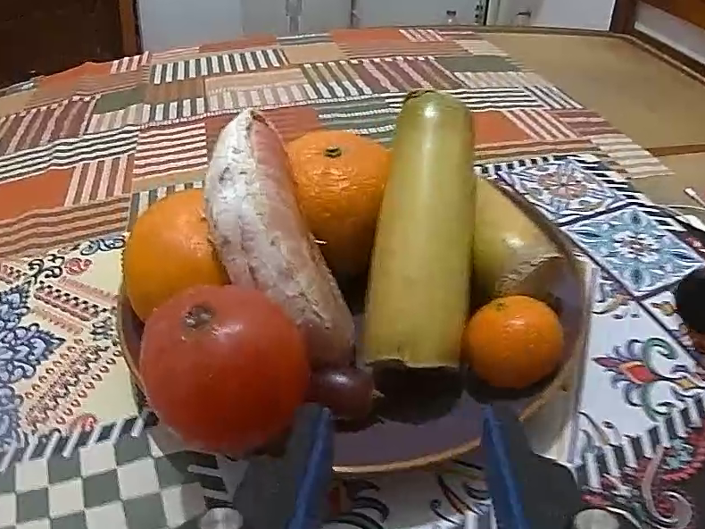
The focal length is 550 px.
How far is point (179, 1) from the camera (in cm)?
170.4
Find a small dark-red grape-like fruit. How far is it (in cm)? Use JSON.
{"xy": [342, 387], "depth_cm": 17.4}
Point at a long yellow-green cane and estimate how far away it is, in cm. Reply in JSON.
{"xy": [418, 231], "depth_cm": 18.5}
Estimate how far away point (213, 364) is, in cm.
13.1
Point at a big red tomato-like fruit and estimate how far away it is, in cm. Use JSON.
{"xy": [223, 365], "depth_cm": 13.2}
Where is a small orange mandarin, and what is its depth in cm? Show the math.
Position in the image: (513, 340)
Opposite edges: (468, 369), (561, 321)
Apparent span = sqrt((561 - 468)**2 + (369 - 321)**2) = 105 px
True span ~ 3.6 cm
Depth = focal length * true span / apparent span = 550 * 3.6 / 105 = 18.9 cm
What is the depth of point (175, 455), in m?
0.176
